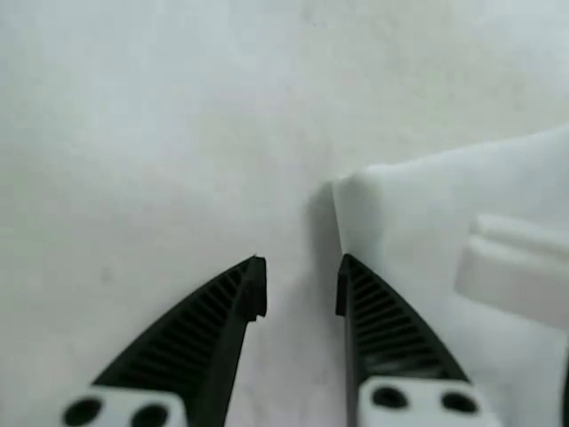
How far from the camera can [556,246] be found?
140 mm

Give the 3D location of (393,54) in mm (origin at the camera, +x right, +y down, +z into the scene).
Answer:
(38, -55, 139)

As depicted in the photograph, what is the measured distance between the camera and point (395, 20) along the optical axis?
138 millimetres

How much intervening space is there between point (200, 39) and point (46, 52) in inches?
1.95

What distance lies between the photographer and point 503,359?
0.469 feet

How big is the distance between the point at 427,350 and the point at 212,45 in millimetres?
112

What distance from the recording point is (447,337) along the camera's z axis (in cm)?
14.2

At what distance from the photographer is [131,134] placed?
13.4cm

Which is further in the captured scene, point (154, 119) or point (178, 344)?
point (154, 119)

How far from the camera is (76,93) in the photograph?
0.432 ft

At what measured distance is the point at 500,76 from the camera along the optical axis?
14.2 cm

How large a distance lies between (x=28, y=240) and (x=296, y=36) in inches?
4.41

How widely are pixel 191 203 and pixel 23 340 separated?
7.2 centimetres

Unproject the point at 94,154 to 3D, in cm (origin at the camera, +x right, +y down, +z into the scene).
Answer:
(-6.2, -1.9, 13.3)

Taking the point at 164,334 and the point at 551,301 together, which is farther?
the point at 551,301

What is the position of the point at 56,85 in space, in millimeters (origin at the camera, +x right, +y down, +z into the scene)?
(-74, -41, 131)

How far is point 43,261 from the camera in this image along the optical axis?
5.26 inches

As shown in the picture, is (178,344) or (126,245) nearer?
(178,344)

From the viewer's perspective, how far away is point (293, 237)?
140 millimetres

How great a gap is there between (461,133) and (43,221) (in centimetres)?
14.6

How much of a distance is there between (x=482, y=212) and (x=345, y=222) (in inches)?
1.89
